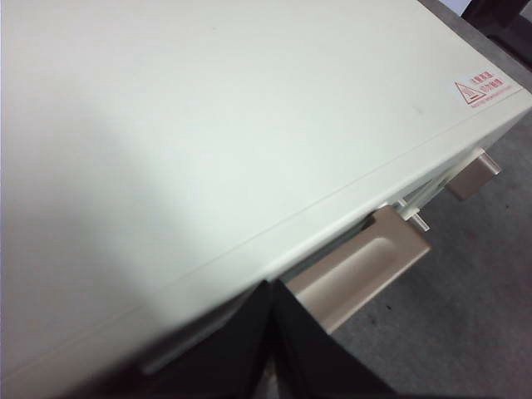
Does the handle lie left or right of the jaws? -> Right.
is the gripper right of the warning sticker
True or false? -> False.
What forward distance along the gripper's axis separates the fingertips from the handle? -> 0.020 metres.
